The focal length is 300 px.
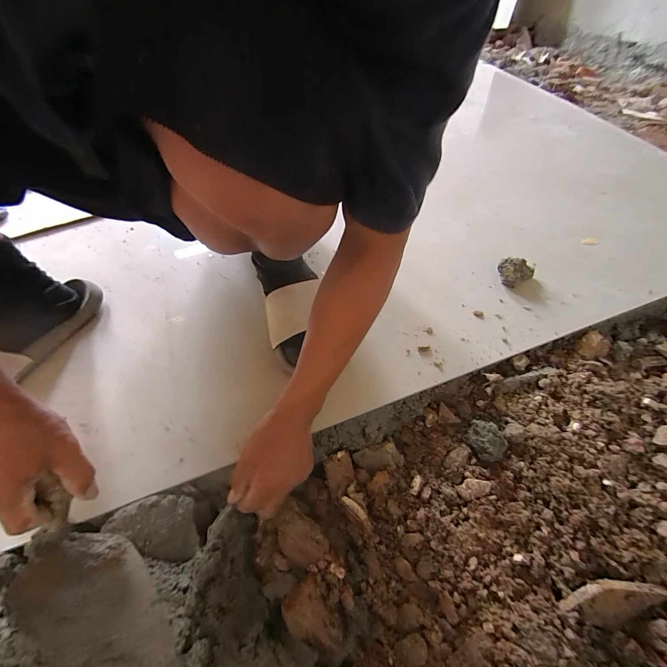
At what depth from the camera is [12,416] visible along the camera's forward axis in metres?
0.259

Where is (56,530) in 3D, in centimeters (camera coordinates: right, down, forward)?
(-25.2, 17.9, 27.6)

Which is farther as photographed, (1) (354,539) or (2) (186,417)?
(2) (186,417)

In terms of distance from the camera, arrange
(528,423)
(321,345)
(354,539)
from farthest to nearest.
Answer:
(528,423) > (354,539) > (321,345)

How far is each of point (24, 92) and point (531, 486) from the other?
57.0cm

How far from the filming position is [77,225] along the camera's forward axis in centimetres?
64.8

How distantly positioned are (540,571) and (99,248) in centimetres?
86.1

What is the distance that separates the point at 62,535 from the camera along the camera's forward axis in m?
0.278

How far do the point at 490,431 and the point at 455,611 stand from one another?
196 millimetres

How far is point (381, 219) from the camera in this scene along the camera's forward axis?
10.37 inches

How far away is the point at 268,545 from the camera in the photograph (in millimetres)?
365

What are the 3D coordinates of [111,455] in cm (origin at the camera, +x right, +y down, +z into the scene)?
(-28.6, 15.7, 39.2)

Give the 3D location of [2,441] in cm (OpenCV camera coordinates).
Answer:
(-27.3, 8.9, 25.1)

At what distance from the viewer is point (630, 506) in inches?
14.27

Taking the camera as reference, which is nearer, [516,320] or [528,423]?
[528,423]

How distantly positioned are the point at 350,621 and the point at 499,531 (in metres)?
0.194

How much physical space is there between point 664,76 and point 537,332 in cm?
132.6

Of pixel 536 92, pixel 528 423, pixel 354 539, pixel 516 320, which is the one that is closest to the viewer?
pixel 354 539

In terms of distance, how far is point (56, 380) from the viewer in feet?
1.485

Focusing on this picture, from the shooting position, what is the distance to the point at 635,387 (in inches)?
17.81

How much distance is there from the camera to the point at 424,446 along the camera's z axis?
0.429 metres

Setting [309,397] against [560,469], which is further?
[560,469]

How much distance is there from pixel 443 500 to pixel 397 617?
131 mm
